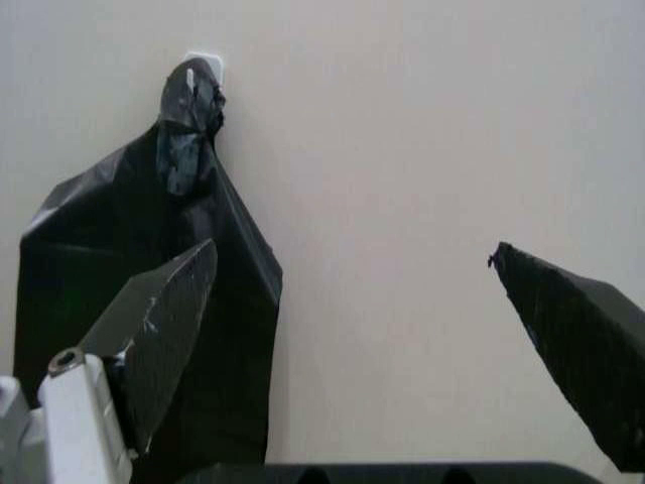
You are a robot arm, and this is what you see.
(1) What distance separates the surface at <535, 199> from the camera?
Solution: 0.399 meters
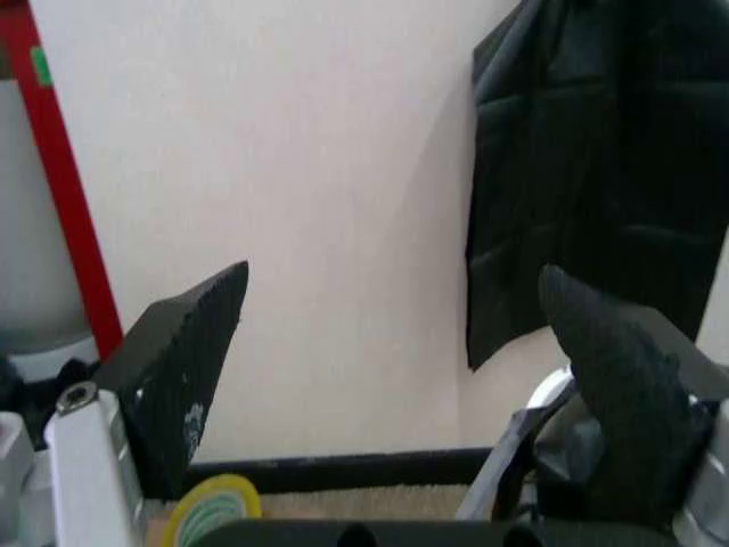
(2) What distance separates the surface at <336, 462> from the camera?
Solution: 0.592 meters
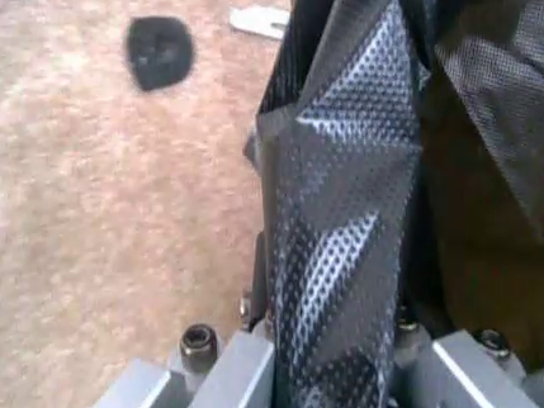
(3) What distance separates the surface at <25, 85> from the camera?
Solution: 0.365 meters
